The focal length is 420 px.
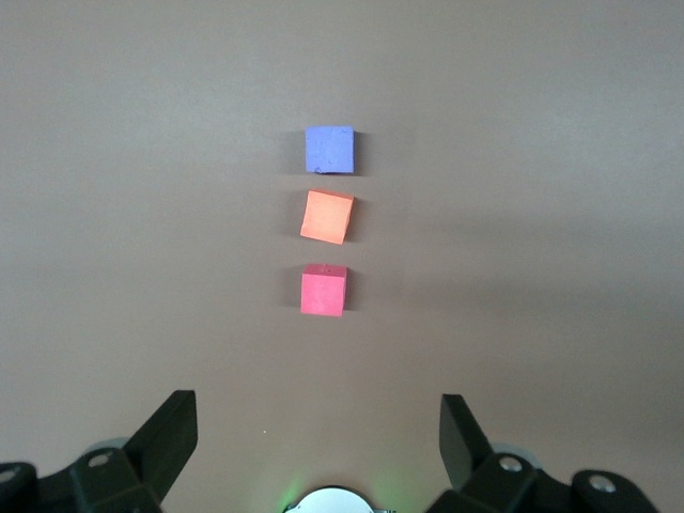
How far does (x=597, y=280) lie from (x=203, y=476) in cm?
73.7

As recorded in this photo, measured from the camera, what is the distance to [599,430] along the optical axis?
0.67 m

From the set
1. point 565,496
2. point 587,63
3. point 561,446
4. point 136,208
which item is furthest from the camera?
point 561,446

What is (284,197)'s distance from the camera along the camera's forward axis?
0.62m

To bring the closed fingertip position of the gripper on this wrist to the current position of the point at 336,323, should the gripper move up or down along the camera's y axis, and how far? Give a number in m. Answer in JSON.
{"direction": "down", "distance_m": 0.036}

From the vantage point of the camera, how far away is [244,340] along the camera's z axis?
67.2 cm

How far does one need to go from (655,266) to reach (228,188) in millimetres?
648

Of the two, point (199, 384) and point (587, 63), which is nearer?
point (587, 63)

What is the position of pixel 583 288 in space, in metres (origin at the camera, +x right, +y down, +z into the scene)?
(0.360, 0.041, 0.623)

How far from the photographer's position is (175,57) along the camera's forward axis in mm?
583

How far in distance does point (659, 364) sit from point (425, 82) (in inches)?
22.23

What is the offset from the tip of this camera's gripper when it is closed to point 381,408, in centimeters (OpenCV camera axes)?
(6.9, 18.3, 52.2)

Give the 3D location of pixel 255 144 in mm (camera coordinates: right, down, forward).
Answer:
(-131, -170, 604)

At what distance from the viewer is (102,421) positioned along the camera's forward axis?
2.368 ft

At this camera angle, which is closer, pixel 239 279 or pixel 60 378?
pixel 239 279

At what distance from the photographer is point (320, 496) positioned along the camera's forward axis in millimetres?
715

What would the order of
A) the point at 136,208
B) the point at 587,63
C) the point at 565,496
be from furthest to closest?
1. the point at 136,208
2. the point at 587,63
3. the point at 565,496

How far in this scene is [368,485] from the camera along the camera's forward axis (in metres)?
0.72

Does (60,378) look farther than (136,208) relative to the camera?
Yes

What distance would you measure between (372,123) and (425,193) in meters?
0.13

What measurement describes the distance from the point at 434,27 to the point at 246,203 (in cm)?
36.1

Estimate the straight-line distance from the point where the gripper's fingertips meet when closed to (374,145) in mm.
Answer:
490

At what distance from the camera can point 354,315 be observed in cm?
65.3

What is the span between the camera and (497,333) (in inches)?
25.45

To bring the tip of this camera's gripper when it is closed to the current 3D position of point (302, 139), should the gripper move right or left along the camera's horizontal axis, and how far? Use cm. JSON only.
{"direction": "left", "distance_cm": 5.1}

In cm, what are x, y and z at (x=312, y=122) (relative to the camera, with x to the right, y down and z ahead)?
(-4.7, -19.9, 59.3)

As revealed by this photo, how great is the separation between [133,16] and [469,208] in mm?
549
